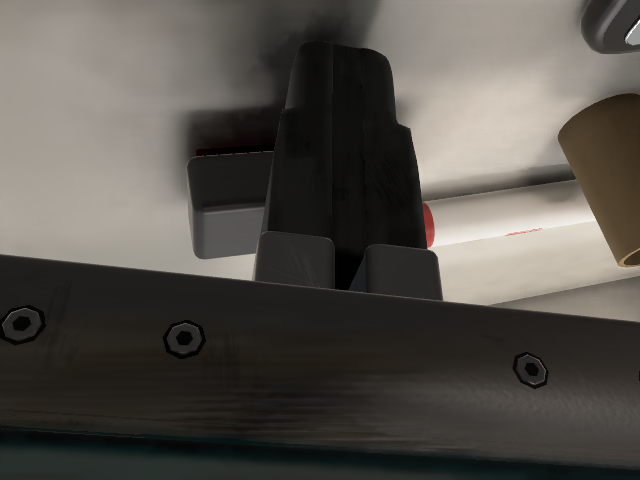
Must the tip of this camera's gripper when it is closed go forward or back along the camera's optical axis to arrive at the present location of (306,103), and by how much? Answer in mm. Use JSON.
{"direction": "back", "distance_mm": 28}

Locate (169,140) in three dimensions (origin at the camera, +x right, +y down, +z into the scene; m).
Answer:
(-0.038, -0.025, 0.137)

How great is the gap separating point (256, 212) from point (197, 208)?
0.59 inches

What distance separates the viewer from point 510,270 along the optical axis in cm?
30.9

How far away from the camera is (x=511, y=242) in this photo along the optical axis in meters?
0.27

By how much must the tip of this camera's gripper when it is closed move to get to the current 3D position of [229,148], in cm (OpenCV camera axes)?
(-2.6, 0.6, 1.6)

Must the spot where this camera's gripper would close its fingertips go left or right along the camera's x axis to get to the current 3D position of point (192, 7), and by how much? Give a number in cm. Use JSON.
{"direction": "left", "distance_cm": 2.6}

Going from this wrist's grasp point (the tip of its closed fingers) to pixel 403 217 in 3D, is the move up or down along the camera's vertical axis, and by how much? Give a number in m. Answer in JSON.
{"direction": "down", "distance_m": 0.027}

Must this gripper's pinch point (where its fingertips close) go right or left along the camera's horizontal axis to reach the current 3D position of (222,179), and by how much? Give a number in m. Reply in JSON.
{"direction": "left", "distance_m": 0.026}

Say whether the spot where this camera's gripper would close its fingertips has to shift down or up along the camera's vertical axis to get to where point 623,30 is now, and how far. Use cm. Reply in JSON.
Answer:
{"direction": "up", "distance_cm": 1.8}

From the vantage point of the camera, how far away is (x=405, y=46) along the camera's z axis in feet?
0.41

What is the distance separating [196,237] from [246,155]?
1.03 inches

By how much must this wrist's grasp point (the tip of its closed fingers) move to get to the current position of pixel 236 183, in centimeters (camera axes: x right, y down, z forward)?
(-2.3, 1.6, 0.8)

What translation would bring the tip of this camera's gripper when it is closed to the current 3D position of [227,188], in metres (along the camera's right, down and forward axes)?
(-0.025, 0.017, 0.007)

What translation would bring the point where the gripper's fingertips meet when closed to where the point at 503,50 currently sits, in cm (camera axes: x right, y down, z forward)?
(4.3, -1.7, 0.6)

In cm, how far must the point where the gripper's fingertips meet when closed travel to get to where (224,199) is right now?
3.3

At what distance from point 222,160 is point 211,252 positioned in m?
0.03

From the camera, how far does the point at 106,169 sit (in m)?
0.14

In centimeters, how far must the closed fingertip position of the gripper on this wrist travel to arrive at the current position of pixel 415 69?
2.5

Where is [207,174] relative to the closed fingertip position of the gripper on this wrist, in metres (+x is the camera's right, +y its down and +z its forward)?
(-0.030, 0.014, 0.008)
